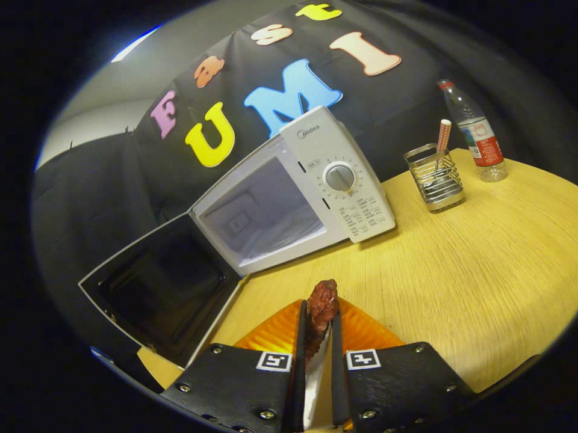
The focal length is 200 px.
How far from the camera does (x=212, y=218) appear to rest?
47.3cm

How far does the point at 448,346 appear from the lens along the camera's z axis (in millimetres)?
79

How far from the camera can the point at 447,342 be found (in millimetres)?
84

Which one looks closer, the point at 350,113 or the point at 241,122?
the point at 350,113

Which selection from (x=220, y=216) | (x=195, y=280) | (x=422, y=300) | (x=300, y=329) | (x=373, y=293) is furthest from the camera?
(x=220, y=216)

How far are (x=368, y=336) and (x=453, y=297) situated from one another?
0.121 m

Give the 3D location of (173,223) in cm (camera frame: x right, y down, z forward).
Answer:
(-25.7, 1.4, 38.2)

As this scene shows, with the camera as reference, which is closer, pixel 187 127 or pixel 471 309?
pixel 471 309

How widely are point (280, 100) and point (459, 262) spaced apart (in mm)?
800

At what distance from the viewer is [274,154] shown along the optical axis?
0.296 m

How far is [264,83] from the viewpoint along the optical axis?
0.641 meters

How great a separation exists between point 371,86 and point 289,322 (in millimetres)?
746

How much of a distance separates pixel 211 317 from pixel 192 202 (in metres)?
0.814

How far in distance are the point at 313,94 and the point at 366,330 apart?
2.552 feet

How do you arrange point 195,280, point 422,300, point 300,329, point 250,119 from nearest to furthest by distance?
point 300,329, point 422,300, point 195,280, point 250,119

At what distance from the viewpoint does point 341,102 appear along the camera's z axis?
563mm

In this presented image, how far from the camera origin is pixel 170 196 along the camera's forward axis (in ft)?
3.321

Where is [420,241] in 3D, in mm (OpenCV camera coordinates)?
(182, 39, 229)

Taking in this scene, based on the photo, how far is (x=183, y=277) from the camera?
337mm

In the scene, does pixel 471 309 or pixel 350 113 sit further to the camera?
pixel 350 113

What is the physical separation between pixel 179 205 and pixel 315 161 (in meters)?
1.006

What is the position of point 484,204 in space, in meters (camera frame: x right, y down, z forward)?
(0.293, -0.026, 0.189)

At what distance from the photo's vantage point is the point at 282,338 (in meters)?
0.083
